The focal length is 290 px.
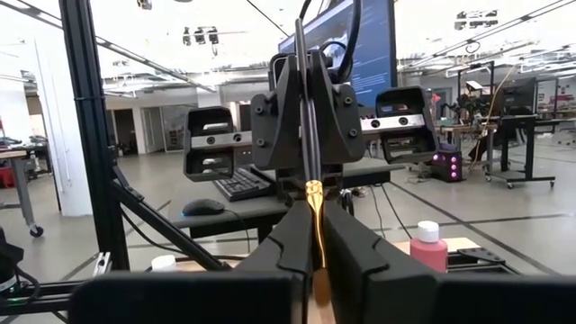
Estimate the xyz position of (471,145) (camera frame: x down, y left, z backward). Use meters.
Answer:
(-0.316, -3.262, -5.156)

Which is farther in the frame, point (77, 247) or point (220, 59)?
point (220, 59)

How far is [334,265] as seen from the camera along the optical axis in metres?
0.084

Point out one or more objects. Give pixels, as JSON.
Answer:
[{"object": "paintbrush", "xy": [310, 194]}]

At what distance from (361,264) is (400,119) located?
172mm

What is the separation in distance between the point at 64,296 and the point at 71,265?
2493mm

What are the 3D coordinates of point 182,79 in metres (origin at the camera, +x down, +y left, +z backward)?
(-1.434, 1.813, -5.003)

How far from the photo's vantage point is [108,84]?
500.0 centimetres

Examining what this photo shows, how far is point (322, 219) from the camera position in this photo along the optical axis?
0.097 metres

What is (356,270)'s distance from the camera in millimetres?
65

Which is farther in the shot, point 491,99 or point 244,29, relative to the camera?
point 244,29

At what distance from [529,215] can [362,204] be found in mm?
1779

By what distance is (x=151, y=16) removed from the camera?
431.2cm

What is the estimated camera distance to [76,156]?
139.15 inches

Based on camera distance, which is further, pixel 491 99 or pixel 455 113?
pixel 455 113

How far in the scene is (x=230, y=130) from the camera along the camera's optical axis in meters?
0.229

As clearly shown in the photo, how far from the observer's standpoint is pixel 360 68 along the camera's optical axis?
33.78 inches

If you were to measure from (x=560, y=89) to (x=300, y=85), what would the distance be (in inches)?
260.62
